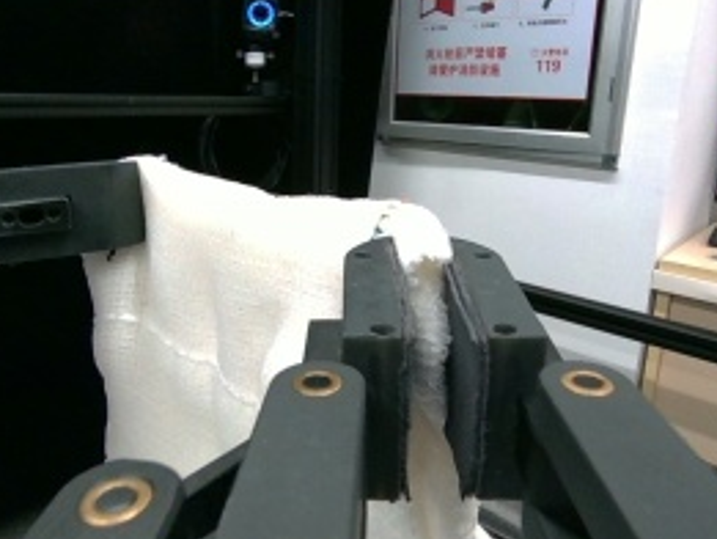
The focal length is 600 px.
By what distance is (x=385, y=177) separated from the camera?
1645 millimetres

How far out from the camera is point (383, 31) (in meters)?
1.508

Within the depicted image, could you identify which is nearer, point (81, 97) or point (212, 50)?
point (81, 97)

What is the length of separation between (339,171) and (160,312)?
1.402 meters

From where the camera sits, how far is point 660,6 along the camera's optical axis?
1.112 meters

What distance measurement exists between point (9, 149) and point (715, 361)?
4.111 ft

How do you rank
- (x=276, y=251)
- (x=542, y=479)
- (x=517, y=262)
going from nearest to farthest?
(x=542, y=479), (x=276, y=251), (x=517, y=262)

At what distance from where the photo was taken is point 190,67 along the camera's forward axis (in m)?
1.277

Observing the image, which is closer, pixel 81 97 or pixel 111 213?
pixel 111 213

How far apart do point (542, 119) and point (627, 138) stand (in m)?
0.186

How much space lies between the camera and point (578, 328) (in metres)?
1.362

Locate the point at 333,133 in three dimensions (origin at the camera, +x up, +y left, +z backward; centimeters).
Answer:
(32.1, 5.8, -139.6)

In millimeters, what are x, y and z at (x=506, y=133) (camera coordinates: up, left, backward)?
(313, -340, -1356)

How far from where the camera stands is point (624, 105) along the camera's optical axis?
3.897ft

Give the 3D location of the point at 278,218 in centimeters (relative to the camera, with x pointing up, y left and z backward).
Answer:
(1.4, 2.2, -16.2)

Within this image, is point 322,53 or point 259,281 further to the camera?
point 322,53

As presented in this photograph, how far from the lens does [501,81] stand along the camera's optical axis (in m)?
1.347

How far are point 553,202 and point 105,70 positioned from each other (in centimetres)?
97.7

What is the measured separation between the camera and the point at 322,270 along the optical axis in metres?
0.146

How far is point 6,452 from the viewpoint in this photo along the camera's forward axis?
4.477 ft

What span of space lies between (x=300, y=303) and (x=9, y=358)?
139.3 cm

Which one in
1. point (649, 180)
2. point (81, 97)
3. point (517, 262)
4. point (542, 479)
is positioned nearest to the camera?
point (542, 479)

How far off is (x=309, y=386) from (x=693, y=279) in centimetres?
127.7
